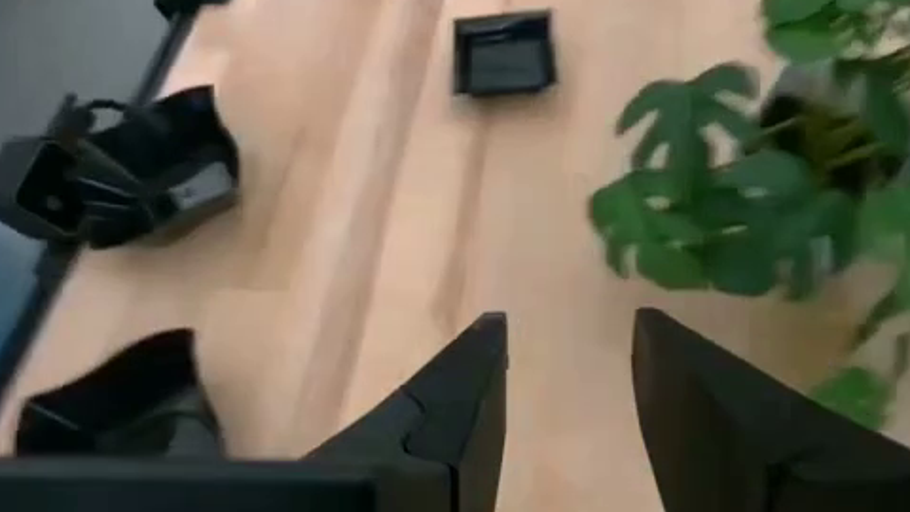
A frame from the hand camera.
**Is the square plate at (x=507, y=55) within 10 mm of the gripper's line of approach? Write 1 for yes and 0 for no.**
0

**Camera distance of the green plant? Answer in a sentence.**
Its depth is about 237 mm.

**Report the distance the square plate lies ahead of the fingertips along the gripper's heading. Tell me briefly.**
Estimated 296 mm.

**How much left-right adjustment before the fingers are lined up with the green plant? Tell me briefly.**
Estimate: 121 mm to the right.

